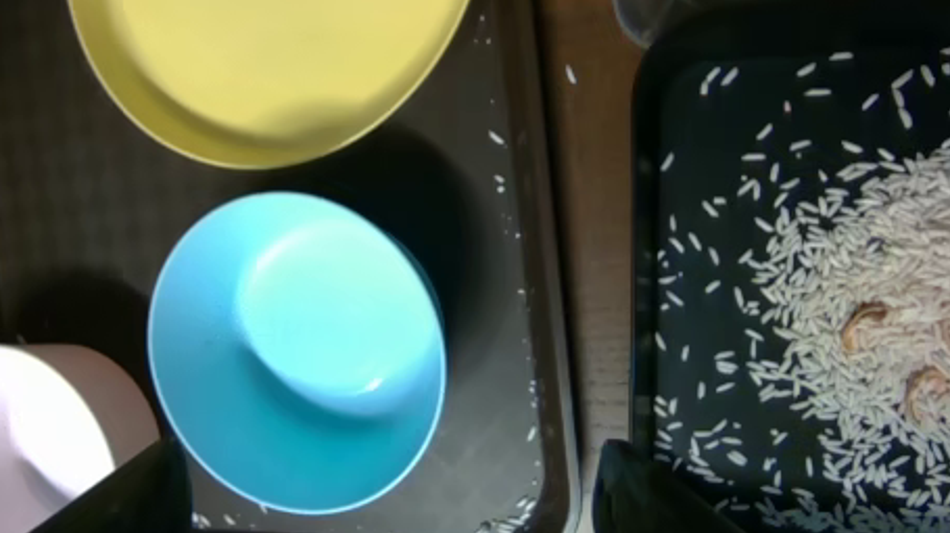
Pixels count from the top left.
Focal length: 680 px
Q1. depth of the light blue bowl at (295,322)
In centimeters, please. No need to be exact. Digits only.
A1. 29

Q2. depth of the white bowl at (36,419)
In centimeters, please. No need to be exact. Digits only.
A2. 34

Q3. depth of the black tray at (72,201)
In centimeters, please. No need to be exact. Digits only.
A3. 33

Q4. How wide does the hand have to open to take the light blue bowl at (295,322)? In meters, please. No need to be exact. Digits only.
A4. 0.12

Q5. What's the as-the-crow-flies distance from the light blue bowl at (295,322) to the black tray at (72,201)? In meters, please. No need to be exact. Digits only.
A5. 0.13

